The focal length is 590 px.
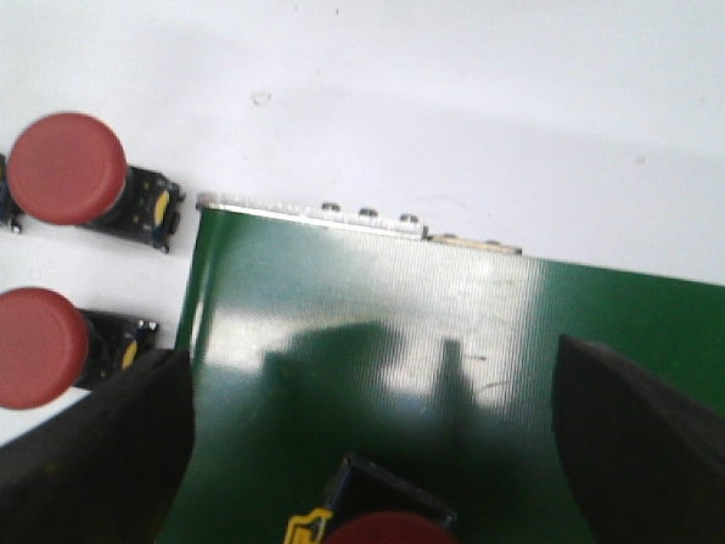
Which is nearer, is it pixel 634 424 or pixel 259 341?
pixel 634 424

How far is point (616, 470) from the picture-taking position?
93 millimetres

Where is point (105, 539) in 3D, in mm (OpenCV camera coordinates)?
(-34, 35, 81)

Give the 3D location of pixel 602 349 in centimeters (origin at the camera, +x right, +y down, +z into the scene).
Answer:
(4.2, 1.4, 10.5)

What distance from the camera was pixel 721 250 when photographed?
271 millimetres

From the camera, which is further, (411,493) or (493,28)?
(493,28)

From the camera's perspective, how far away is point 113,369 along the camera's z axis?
0.741ft

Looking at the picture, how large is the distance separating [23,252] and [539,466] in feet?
0.750

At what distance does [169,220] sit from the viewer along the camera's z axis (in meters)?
0.252

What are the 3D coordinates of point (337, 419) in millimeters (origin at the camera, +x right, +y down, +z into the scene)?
(-8, 47, 195)

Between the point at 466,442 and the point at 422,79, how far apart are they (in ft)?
0.557

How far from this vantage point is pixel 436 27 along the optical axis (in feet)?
0.931

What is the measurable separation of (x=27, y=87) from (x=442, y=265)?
0.705 feet

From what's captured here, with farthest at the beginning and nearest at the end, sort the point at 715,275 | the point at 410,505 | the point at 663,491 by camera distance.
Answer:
the point at 715,275 > the point at 410,505 > the point at 663,491

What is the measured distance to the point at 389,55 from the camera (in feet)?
0.925

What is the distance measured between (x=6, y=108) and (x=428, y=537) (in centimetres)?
26.4

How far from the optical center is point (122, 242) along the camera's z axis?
267mm

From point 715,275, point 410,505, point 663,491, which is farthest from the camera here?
point 715,275

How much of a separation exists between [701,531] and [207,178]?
24.0 centimetres

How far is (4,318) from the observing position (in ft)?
0.628

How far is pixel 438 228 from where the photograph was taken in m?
0.272

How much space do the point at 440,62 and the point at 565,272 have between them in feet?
0.435

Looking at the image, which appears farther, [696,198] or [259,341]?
[696,198]
